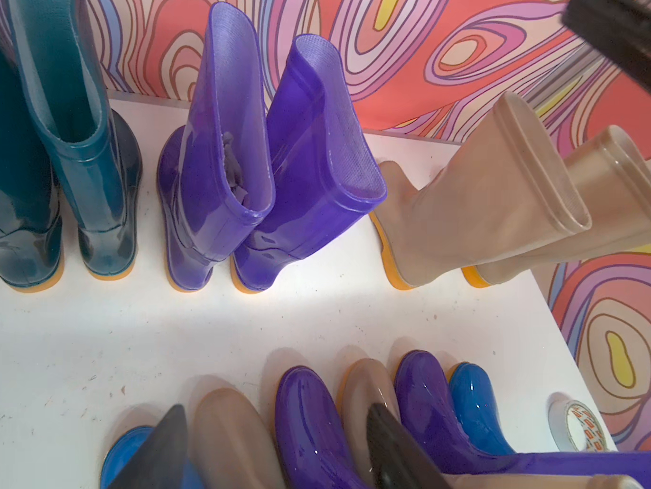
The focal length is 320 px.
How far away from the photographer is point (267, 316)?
17.34 inches

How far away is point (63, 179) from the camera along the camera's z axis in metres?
0.173

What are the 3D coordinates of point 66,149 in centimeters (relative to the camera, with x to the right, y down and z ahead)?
(-13.4, -4.6, 14.5)

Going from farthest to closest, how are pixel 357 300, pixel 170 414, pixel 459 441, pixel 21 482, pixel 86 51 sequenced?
pixel 357 300, pixel 459 441, pixel 21 482, pixel 86 51, pixel 170 414

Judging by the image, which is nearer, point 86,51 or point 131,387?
point 86,51

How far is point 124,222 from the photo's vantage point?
0.269 meters

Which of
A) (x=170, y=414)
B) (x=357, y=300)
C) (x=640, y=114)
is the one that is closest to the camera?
(x=170, y=414)

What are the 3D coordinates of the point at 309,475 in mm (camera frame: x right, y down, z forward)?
(-19, 224, 332)

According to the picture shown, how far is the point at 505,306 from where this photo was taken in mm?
685

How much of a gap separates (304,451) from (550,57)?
0.834 metres

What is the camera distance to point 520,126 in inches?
15.25

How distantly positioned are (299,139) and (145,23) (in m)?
0.353

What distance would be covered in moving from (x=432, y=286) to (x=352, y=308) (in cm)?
18.0

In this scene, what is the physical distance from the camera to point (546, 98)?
2.614ft

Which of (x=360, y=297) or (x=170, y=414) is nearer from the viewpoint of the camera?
(x=170, y=414)

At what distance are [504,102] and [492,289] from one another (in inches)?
15.35

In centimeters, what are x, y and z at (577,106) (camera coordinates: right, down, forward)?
(51.8, -27.1, 75.8)

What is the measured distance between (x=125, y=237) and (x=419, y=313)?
46.6cm

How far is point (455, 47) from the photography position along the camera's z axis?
0.640 m

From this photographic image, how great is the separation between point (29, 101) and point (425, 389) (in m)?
0.494

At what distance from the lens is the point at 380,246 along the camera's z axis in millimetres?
591

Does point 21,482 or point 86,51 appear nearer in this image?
point 86,51

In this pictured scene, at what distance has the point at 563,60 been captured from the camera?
74.5 cm
